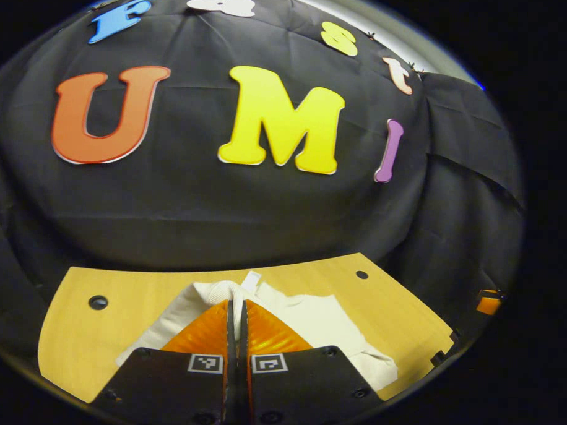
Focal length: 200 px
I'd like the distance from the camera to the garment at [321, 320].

41.0 cm

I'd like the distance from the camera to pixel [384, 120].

61.0 cm

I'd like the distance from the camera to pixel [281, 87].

42.2 cm

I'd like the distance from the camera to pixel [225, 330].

8.6 cm

